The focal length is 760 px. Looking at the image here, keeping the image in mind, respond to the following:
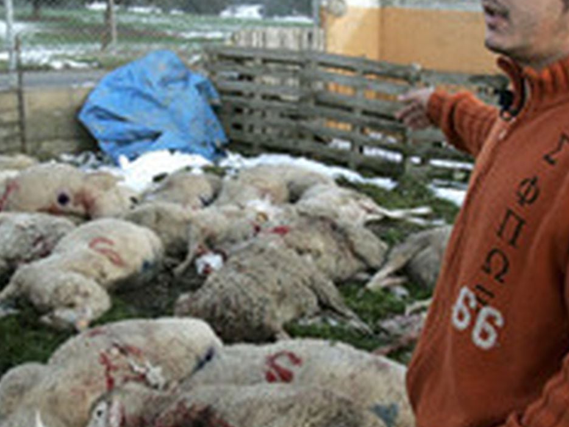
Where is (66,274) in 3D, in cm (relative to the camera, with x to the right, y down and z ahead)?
(-176, 49, 603)

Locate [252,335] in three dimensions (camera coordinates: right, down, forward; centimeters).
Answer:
(-25, 92, 579)

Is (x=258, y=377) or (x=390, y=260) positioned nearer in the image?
(x=258, y=377)

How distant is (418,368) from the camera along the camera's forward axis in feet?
7.56

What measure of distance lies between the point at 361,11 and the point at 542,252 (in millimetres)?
17226

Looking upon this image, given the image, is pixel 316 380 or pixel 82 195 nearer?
pixel 316 380

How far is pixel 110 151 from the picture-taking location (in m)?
11.6

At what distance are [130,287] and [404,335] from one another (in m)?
2.45

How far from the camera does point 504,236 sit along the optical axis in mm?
1928

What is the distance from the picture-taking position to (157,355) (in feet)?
15.8

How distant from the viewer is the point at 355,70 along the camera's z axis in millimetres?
11708

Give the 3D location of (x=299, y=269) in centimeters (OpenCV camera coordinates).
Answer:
(11, 46, 630)

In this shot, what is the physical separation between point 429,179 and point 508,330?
931 centimetres

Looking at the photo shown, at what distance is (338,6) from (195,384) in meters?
13.7

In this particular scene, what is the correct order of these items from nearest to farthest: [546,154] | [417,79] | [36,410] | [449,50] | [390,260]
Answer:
[546,154], [36,410], [390,260], [417,79], [449,50]

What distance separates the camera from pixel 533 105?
6.57 feet

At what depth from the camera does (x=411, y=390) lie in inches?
93.0

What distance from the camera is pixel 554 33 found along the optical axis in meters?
1.88

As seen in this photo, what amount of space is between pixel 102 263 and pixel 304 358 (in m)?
2.37

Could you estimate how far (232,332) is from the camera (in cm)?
578

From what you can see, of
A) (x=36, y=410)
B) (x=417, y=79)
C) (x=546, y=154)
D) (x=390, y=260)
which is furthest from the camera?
(x=417, y=79)

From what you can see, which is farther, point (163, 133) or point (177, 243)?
point (163, 133)

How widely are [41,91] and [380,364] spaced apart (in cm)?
861
